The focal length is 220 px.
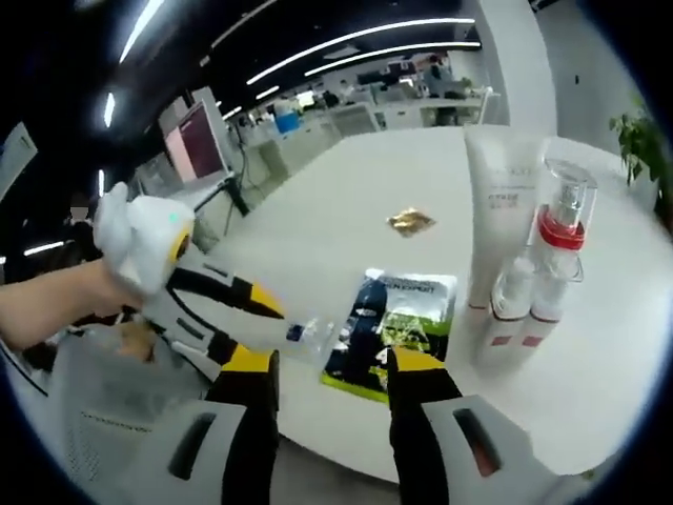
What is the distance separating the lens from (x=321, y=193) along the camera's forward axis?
0.58 meters

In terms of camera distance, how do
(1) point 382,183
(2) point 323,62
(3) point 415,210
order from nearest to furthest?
(3) point 415,210 < (1) point 382,183 < (2) point 323,62

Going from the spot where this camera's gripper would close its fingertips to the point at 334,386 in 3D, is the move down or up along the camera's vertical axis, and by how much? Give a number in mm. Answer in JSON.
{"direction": "down", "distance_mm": 76}

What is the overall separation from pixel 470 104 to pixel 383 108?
0.99 m

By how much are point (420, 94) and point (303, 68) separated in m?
2.29

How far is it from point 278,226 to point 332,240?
0.573 feet

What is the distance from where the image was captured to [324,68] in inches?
127.14

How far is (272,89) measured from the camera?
3519 millimetres

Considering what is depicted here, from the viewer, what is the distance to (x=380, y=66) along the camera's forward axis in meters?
3.02

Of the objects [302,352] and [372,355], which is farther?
[302,352]

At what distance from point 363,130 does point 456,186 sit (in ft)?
5.54

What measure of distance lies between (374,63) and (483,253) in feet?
15.16

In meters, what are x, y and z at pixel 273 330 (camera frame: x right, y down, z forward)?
(-0.077, 0.101, 0.272)

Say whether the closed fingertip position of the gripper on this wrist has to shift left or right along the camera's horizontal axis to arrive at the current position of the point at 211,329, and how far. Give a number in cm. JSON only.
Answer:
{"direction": "left", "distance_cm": 11.6}

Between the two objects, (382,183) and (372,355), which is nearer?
(372,355)

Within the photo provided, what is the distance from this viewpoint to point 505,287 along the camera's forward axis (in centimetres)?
10.7

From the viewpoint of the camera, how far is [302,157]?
2.64m

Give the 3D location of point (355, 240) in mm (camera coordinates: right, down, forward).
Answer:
(38, -22, 367)

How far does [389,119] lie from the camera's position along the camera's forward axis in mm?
1981

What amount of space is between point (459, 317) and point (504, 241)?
0.11 meters

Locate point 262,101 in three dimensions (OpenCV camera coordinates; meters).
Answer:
(-1.449, -3.136, 3.653)

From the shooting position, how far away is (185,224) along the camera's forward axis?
0.13 m

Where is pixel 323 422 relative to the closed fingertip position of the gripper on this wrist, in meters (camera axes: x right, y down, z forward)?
(-0.020, 0.103, 0.038)

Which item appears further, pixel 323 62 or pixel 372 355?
pixel 323 62

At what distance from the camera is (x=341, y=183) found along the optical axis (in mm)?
587

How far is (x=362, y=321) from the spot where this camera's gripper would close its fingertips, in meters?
0.12

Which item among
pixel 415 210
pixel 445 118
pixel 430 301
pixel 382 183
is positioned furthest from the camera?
pixel 445 118
